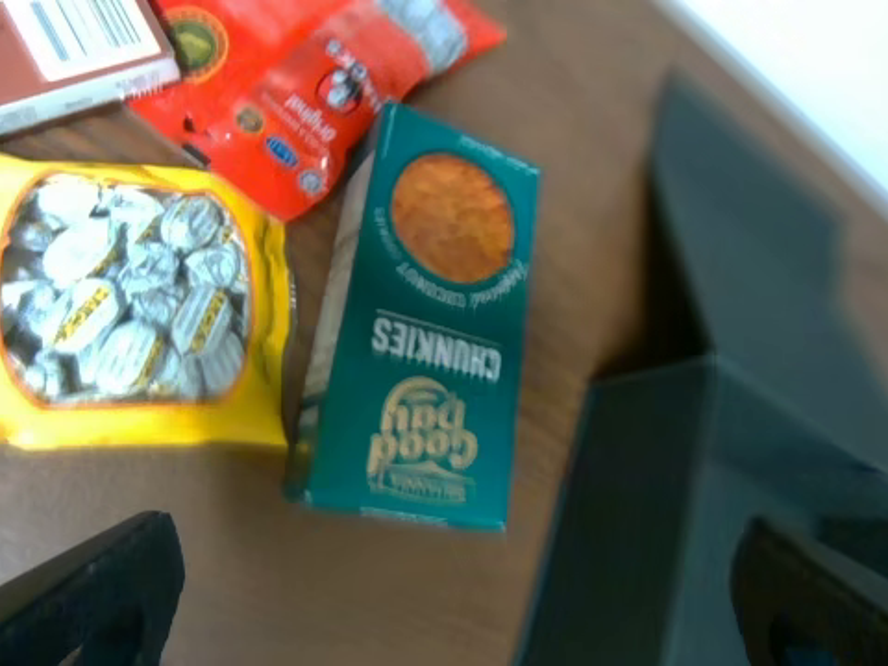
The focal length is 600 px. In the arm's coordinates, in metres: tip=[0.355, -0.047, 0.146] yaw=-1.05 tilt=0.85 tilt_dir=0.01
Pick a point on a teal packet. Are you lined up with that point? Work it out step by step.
Teal packet: pixel (407, 413)
Where the gripper would land if lowered straight down: (246, 513)
Offset right in the image ≈ 0.046 m
Offset up in the image ≈ 0.037 m
Image right, in the arm's axes = (cos(yaw), sin(yaw)) = (cos(-1.05), sin(-1.05)) = (0.498, -0.867)
Image up, in the arm's axes = (-sin(yaw), cos(yaw)) = (0.867, 0.498)
Move = offset right × image right + offset up × image up = 0.046 × (0.498, -0.867) + 0.037 × (0.867, 0.498) = (0.055, -0.021) m
Goal = tip + move = (0.355, -0.047) + (0.055, -0.021) = (0.410, -0.068) m
Distance to move = √(0.055² + (-0.021)²) = 0.059 m
Lined up (within 0.02 m)? 0.059 ≥ 0.02, so no
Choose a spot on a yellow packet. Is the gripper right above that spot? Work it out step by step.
Yellow packet: pixel (74, 285)
Where the gripper would land if lowered straight down: (246, 513)
Offset right in the image ≈ -0.066 m
Offset up in the image ≈ 0.071 m
Image right, in the arm's axes = (cos(yaw), sin(yaw)) = (cos(-1.05), sin(-1.05)) = (0.498, -0.867)
Image up, in the arm's axes = (-sin(yaw), cos(yaw)) = (0.867, 0.498)
Move = offset right × image right + offset up × image up = -0.066 × (0.498, -0.867) + 0.071 × (0.867, 0.498) = (0.029, 0.093) m
Goal = tip + move = (0.355, -0.047) + (0.029, 0.093) = (0.384, 0.046) m
Distance to move = √(0.029² + 0.093²) = 0.097 m
Lined up (within 0.02 m)? 0.097 ≥ 0.02, so no
